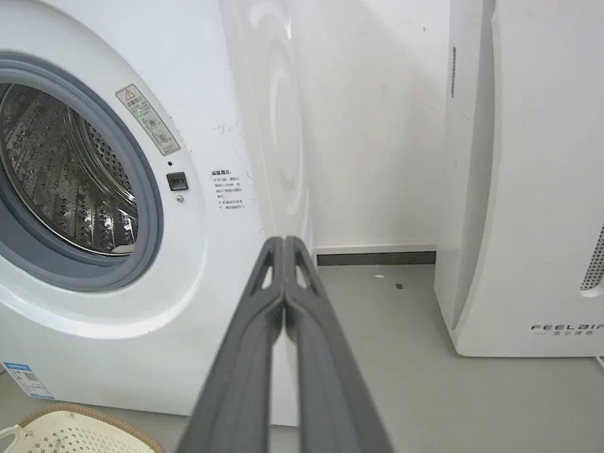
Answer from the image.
Prompt: Which is nearest the camera out of the spot at (37,362) and the spot at (221,132)?
Response: spot at (221,132)

Prompt: What's the camera depth reading for the spot at (411,345) (cm)? Leave out the unit.
Response: 72.0

Prompt: The spot at (0,414) — depth (cm)? Leave out the unit.
Response: 64.7

Prompt: the camera and the spot at (197,73) more than 10 centimeters apart?
Response: yes

Prompt: So how far away from us is the spot at (405,38) in this picture (cm)? Leave out the unit.
Response: 69.7

